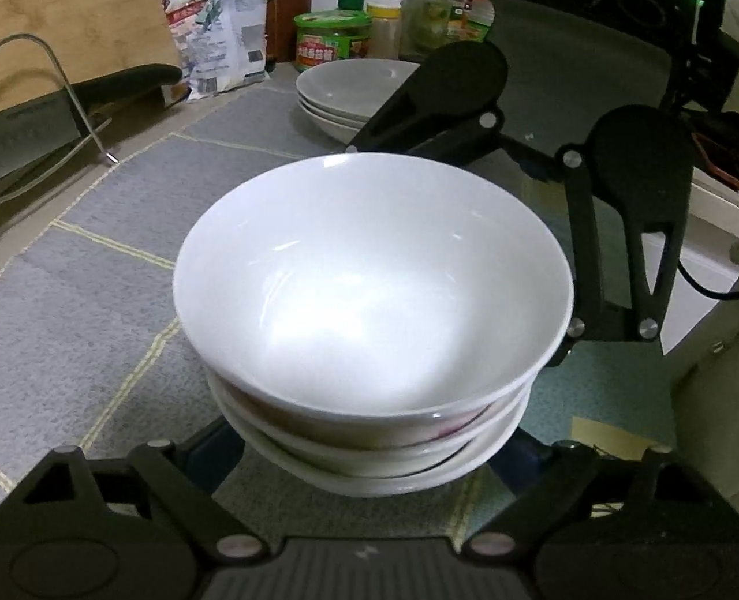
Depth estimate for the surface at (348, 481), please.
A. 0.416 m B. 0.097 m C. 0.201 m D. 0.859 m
B. 0.097 m
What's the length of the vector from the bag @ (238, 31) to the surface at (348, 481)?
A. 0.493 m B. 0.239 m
A. 0.493 m
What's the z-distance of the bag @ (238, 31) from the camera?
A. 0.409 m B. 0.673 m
A. 0.409 m
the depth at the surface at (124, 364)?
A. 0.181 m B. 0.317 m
A. 0.181 m
